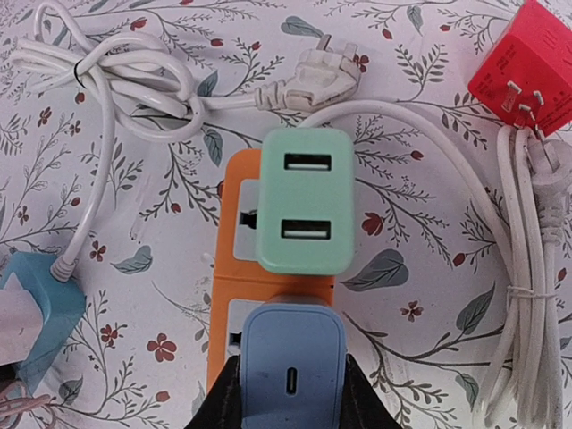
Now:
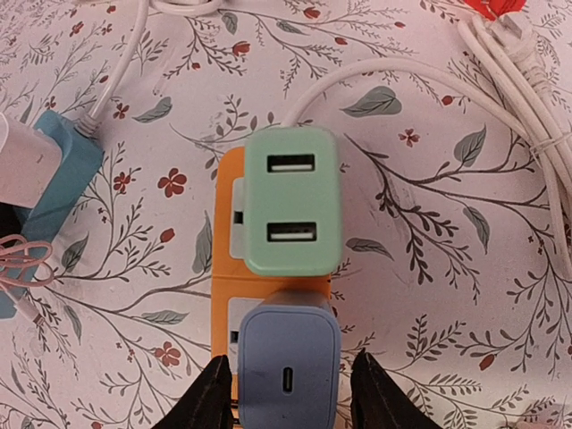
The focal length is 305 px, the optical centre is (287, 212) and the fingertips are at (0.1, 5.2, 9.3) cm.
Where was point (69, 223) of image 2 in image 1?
[61, 360]
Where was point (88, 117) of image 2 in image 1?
[63, 263]
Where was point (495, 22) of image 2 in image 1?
[536, 144]
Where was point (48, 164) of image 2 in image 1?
[31, 331]
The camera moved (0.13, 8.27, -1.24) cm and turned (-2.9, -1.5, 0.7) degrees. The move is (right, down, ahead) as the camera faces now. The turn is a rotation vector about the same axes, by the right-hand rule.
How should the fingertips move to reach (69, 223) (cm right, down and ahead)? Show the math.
Same point in image 1: (61, 360)
Lens distortion: too large to triangulate
Estimated depth ~ 16.4 cm
Right of the camera ~ -14.2 cm
Down from the camera ~ 0.7 cm
From the fingertips = (right, down, depth) - fingertips = (-14.2, 0.7, 16.4) - (0.1, 5.2, 9.3) = (-14.3, -4.5, 7.1) cm
If I closed now, would that point be between the fingertips? no
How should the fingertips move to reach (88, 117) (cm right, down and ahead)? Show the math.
Same point in image 1: (63, 263)
Lens distortion: too large to triangulate
Estimated depth ~ 15.7 cm
Right of the camera ~ -12.5 cm
Down from the camera ~ -6.0 cm
From the fingertips = (right, down, depth) - fingertips = (-12.5, -6.0, 15.7) - (0.1, 5.2, 9.3) = (-12.6, -11.2, 6.4) cm
If I closed now, would that point be between the fingertips? no
